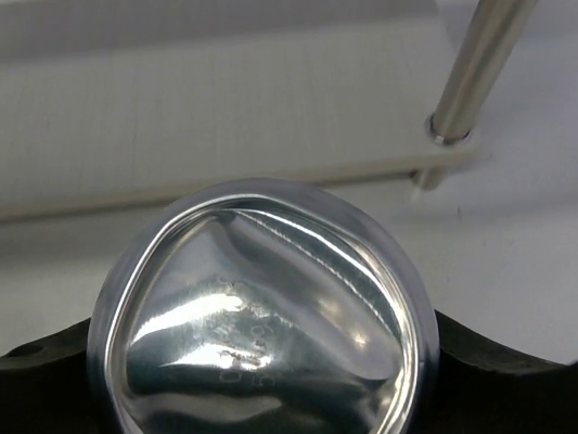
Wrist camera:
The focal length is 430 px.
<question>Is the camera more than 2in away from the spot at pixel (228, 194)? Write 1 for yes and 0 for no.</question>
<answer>1</answer>
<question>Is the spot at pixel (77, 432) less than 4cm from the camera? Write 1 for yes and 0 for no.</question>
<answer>0</answer>
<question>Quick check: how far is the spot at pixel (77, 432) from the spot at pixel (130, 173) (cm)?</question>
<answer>23.5cm</answer>
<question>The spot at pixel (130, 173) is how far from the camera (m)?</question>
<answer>0.282m</answer>
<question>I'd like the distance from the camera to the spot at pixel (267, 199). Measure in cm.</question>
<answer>9.4cm</answer>
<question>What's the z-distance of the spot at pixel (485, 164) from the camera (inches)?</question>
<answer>13.5in</answer>
